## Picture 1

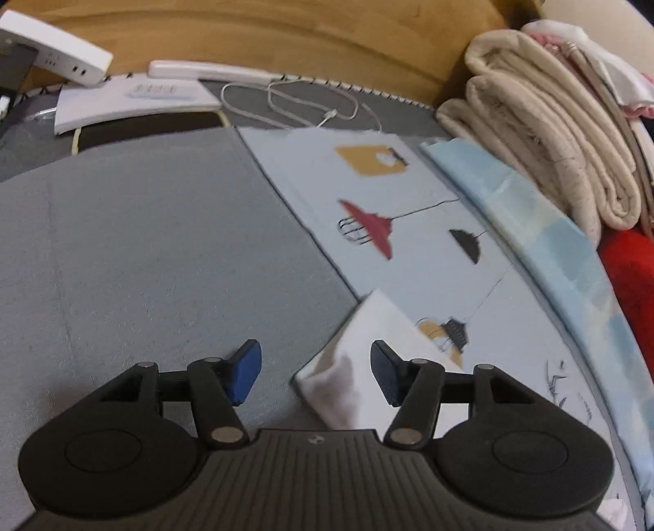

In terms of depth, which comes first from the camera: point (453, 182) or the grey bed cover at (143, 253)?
The grey bed cover at (143, 253)
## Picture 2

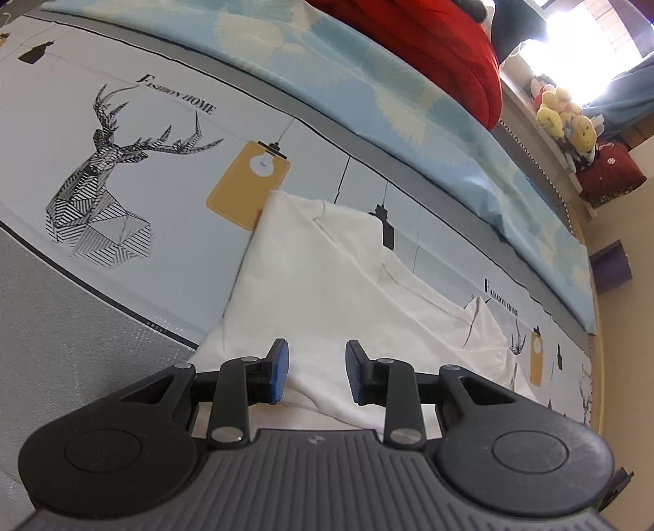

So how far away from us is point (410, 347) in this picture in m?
Roughly 0.345 m
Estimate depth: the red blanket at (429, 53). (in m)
Roughly 0.456 m
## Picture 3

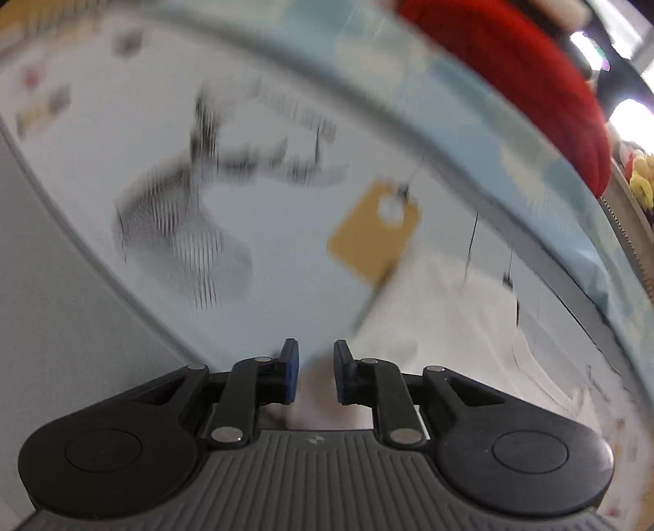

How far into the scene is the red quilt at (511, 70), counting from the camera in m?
Roughly 0.372 m
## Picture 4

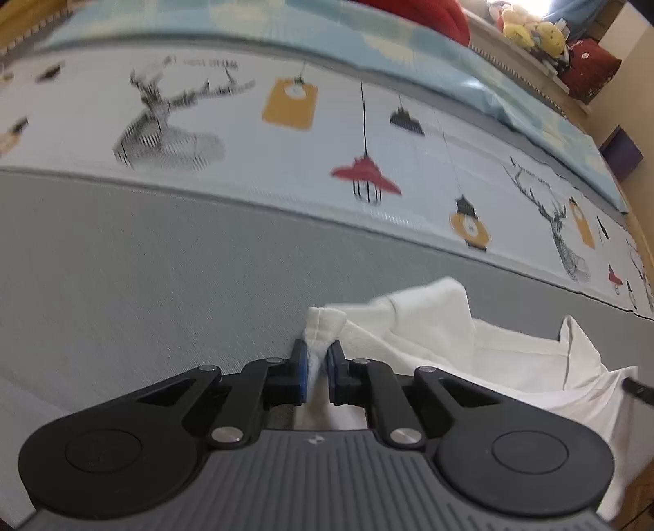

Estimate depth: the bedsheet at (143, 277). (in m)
Roughly 0.205 m
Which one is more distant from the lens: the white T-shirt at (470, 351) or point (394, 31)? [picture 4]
Point (394, 31)
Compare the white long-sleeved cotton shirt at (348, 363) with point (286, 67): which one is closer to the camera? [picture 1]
The white long-sleeved cotton shirt at (348, 363)
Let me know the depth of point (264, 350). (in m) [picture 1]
Roughly 0.200 m
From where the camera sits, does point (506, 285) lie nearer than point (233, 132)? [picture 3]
No
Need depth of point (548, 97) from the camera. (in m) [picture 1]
Roughly 0.492 m
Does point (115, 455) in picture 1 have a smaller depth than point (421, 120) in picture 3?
Yes
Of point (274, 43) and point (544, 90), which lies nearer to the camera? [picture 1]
Point (274, 43)
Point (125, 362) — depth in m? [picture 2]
Roughly 0.204 m
